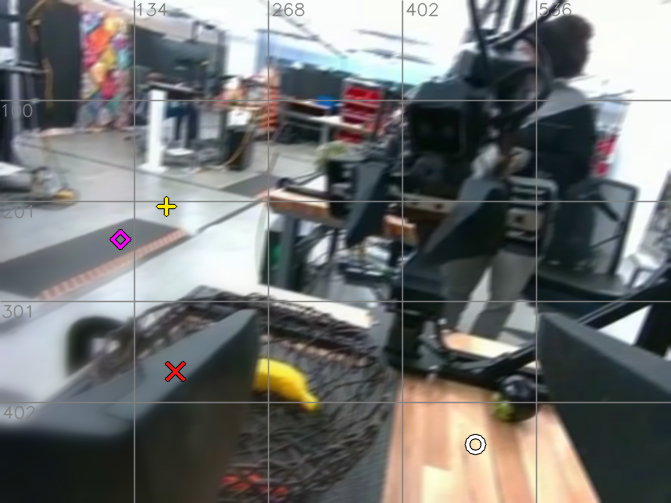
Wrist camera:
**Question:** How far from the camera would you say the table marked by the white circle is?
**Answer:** 0.6 meters.

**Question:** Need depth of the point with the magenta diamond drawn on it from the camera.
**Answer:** 3.3 meters.

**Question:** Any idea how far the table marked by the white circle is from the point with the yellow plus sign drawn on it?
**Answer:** 4.0 meters.

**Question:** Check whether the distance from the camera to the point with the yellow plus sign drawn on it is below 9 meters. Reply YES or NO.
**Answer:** YES.

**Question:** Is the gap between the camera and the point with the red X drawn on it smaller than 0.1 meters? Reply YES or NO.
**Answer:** YES.

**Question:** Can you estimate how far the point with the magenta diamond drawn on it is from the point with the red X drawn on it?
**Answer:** 3.5 meters.

